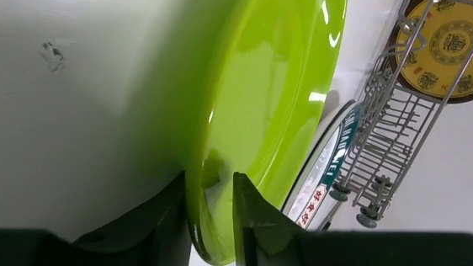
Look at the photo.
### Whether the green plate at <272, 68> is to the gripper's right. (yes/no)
yes

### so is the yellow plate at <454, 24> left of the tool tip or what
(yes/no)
no

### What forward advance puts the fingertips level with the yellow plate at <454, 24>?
29.1 cm

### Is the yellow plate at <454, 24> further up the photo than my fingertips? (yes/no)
yes

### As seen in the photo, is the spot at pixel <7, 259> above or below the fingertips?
below

